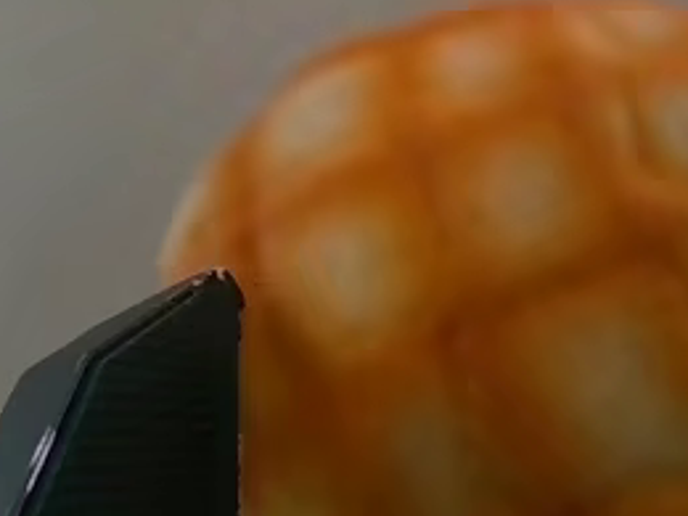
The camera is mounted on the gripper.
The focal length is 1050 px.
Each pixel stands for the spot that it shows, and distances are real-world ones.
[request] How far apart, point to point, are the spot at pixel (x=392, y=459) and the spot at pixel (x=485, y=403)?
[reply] approx 1.0 cm
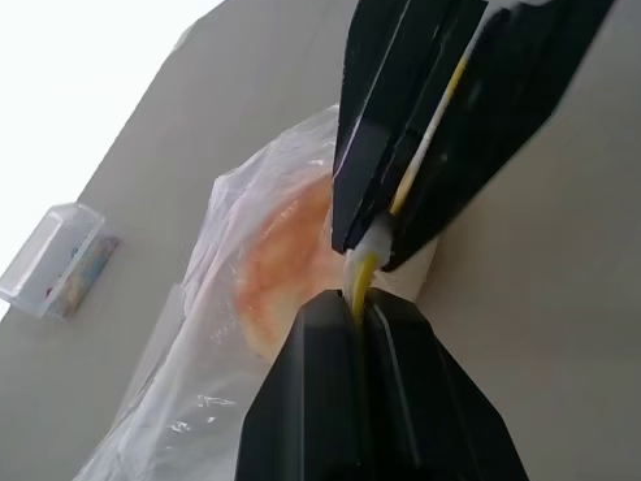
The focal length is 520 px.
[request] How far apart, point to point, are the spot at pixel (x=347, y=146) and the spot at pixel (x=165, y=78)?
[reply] approx 72.3 cm
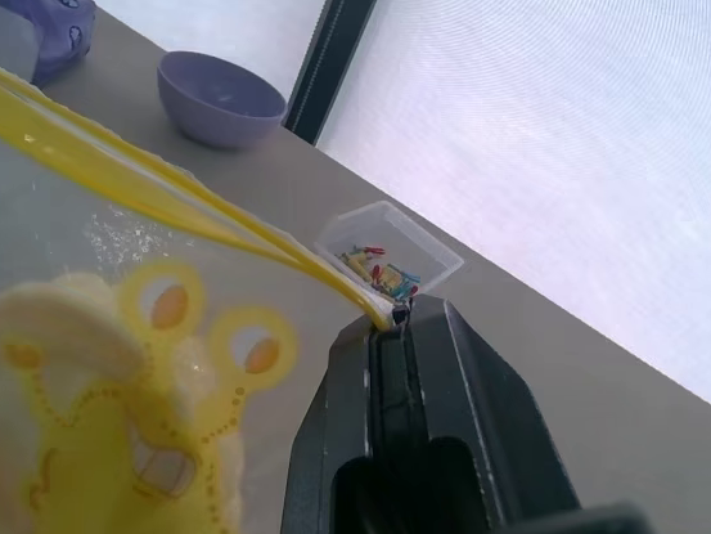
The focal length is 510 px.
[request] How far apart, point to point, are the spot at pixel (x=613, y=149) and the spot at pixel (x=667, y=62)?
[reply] approx 11.4 cm
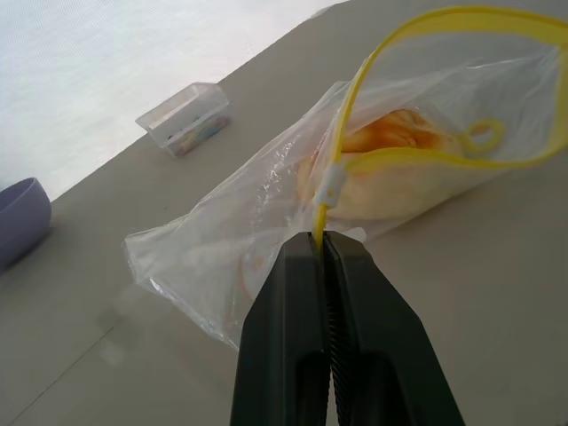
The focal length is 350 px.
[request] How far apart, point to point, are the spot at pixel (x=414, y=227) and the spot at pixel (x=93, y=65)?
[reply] approx 75.5 cm
